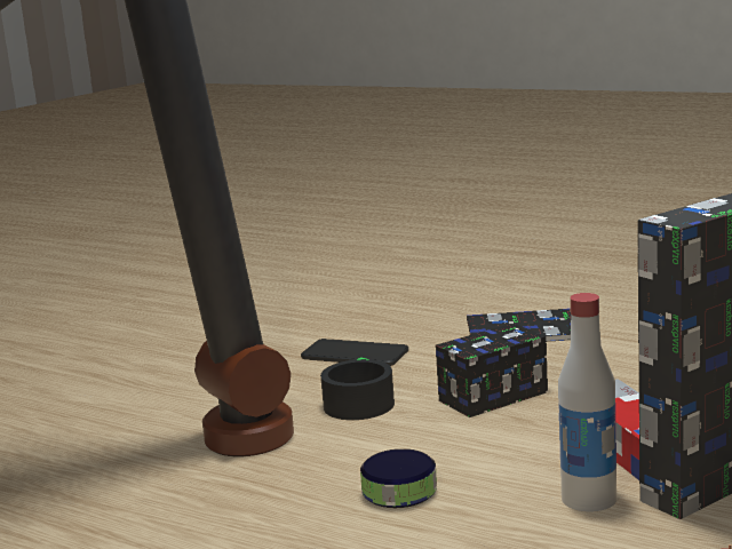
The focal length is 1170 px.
Can you measure the can at (398, 478) to the box at (715, 344)? Approx. 0.37 m
If I'm looking through this camera, how far away is the box at (715, 344)? Approx. 1.18 m
distance camera the can at (398, 478) Approx. 1.27 m
If I'm looking through this camera, how far away is the spot at pixel (573, 167)? Approx. 2.93 m
Okay, the spot at pixel (622, 389) versus the spot at pixel (659, 499): which one's closer to the camera? The spot at pixel (659, 499)
Is it more than 3 m from the camera to the spot at pixel (583, 503)? No
